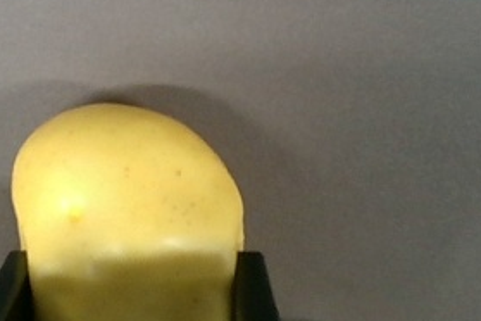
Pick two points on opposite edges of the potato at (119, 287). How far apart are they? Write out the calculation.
Actual size ≈ 4.1 cm
Edge pixels: (31, 287), (231, 287)
Size in the image = 231 − 31 = 200 px
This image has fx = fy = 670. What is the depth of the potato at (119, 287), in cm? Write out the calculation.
Depth = focal length × actual size ÷ size in the image = 670 × 4.1 ÷ 200 = 13.7 cm
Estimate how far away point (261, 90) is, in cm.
15.8
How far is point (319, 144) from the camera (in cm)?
16.2
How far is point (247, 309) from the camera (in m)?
0.132
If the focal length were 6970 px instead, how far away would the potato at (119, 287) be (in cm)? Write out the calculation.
Depth = focal length × actual size ÷ size in the image = 6970 × 4.1 ÷ 200 = 142.9 cm
